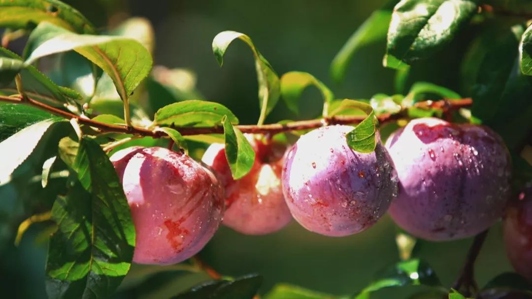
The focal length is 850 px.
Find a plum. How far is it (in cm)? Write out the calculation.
Position in the image: (448, 178)
Opposite edges: (424, 118), (471, 236)
Size in the image = √((471 − 424)² + (236 − 118)²) = 127 px
Actual size ≈ 4.9 cm
Distance = focal length × actual size ÷ size in the image = 850 × 4.9 ÷ 127 = 32.8 cm
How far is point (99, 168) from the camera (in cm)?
30.3
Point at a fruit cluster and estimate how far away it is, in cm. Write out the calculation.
Position in the image: (325, 188)
Opposite edges: (127, 197), (507, 178)
Size in the image = √((507 − 127)² + (197 − 178)²) = 380 px
Actual size ≈ 14.6 cm
Distance = focal length × actual size ÷ size in the image = 850 × 14.6 ÷ 380 = 32.7 cm
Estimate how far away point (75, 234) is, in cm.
30.5
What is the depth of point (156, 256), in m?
0.314
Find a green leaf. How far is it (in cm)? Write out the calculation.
Position in the image: (96, 51)
Opposite edges: (30, 35), (149, 70)
Size in the image = √((149 − 30)² + (70 − 35)²) = 124 px
Actual size ≈ 4.4 cm
Distance = focal length × actual size ÷ size in the image = 850 × 4.4 ÷ 124 = 30.2 cm
